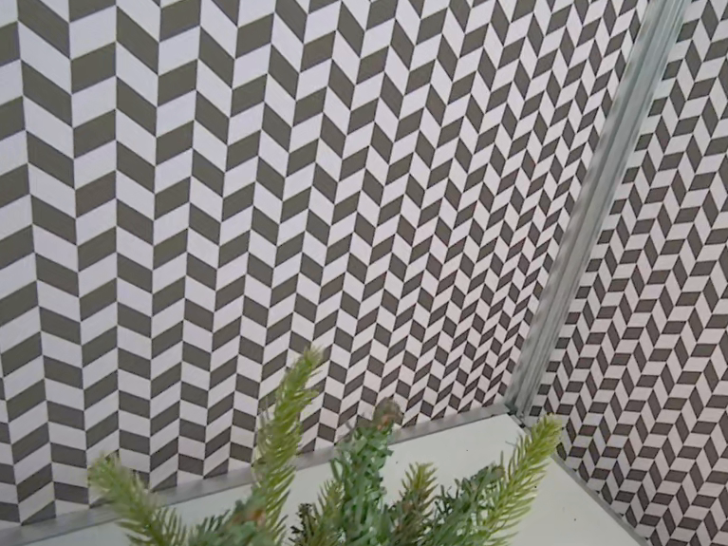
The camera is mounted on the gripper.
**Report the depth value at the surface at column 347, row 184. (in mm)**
I'd say 621 mm.

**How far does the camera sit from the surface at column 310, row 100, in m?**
It's roughly 0.567 m from the lens.

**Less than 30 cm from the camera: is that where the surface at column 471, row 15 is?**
No

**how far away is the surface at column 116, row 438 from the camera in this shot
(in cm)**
61.6 cm from the camera.

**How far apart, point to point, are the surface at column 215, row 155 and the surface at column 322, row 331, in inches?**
About 7.9 in apart.

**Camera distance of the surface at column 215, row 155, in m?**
Estimated at 0.550 m.

